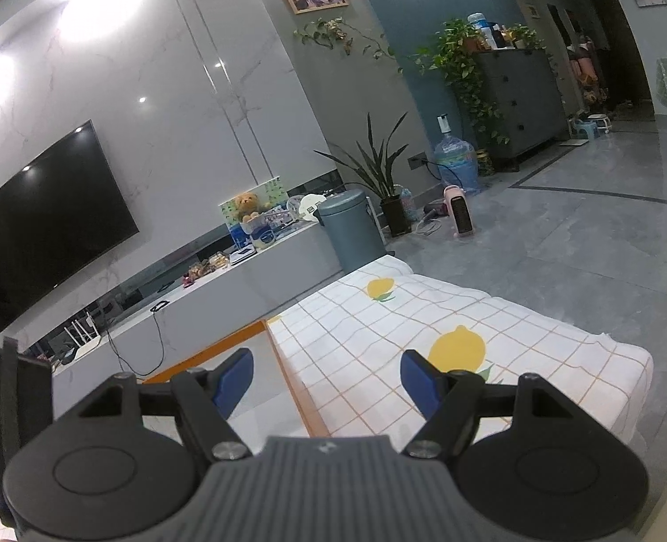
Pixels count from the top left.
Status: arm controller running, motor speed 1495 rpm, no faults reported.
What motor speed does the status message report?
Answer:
1495 rpm
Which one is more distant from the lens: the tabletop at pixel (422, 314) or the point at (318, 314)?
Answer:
the point at (318, 314)
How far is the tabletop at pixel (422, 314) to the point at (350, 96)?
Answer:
6 ft
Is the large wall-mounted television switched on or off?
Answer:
Switched off
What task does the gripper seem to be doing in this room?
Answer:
No clear task can be seen; the gripper is empty and facing a table in a living room.
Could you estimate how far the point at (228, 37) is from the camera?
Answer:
5 ft
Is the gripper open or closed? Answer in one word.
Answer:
Open
